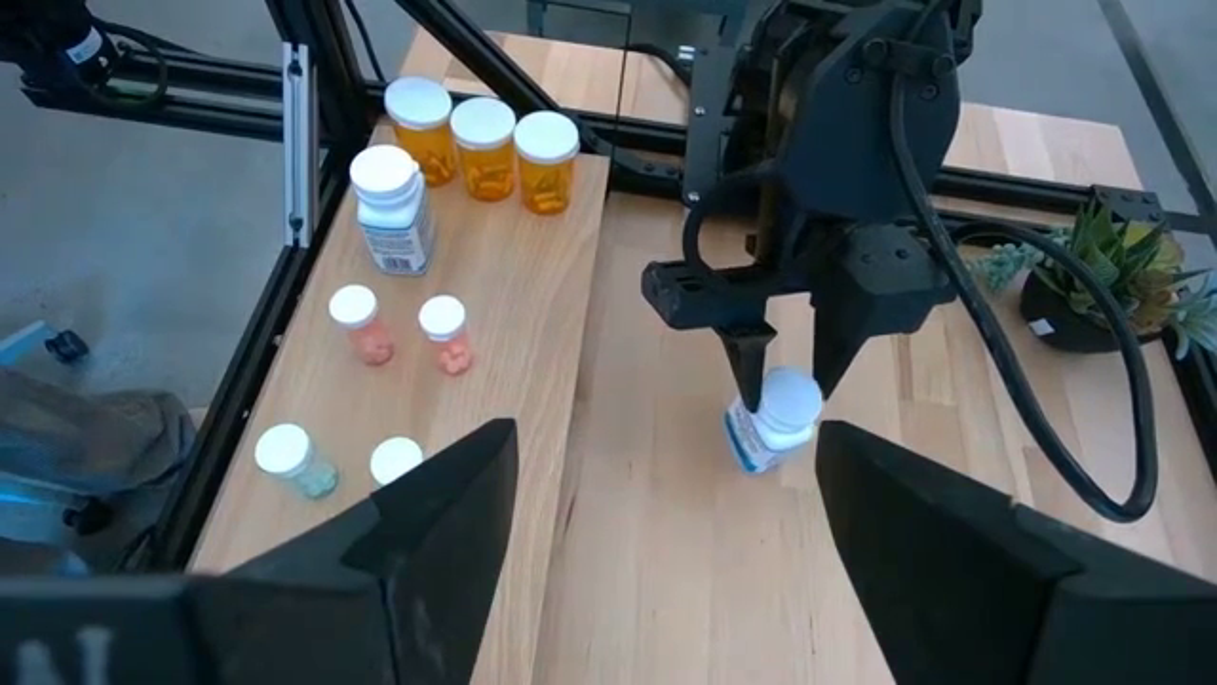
Operator: How is the white bottle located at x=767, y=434 positioned relative to the camera? Give its x, y, z in centimetres, where the axes are x right, y down, z forward.
Robot: (9.9, 6.1, 37.9)
